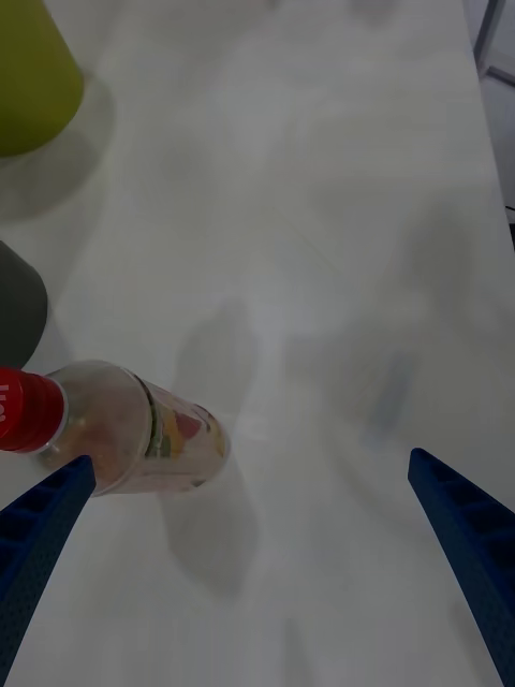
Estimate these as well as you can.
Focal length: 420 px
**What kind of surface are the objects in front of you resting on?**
A smooth, whitish tabletop

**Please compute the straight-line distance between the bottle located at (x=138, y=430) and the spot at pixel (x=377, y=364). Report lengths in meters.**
The real-world distance between the bottle located at (x=138, y=430) and the spot at pixel (x=377, y=364) is approximately 0.203 metres.

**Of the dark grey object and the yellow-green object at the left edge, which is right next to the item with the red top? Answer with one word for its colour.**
Grey

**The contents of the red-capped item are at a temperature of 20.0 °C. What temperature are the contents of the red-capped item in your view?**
The contents of the red-capped item are at 20.0 °C.

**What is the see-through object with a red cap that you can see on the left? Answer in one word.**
Bottle

